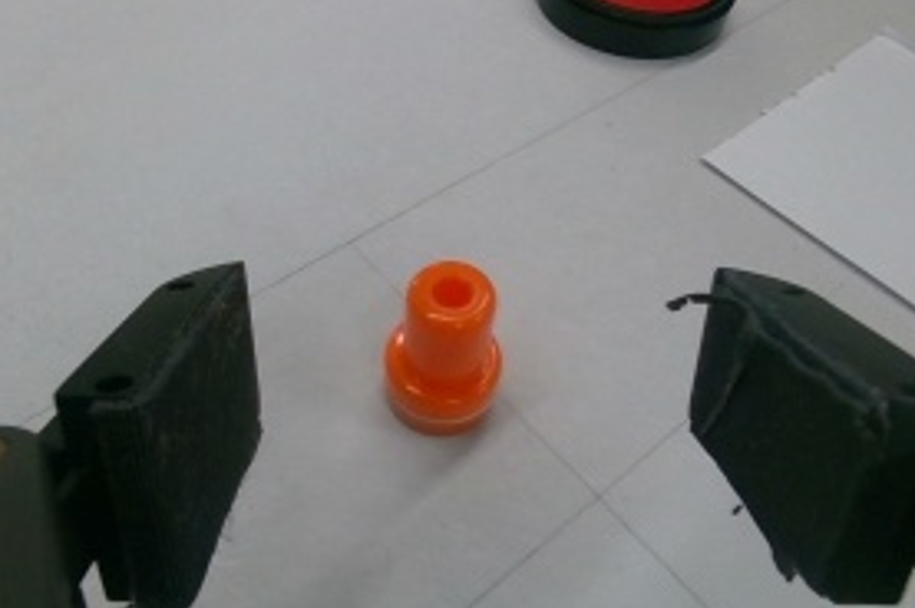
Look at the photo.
**How far should the jaws open to grab the orange knob at (440, 348)? Roughly is fine. Say it as you would aloud.**
twenty-three millimetres

**How big is the orange knob at (440, 348) along its longest side? Roughly is fine. Say it as you would aloud.**
thirty-seven millimetres

**How far from the camera would you say the orange knob at (440, 348) is? Roughly is fine. Say it as you would aloud.**
one hundred forty-one millimetres

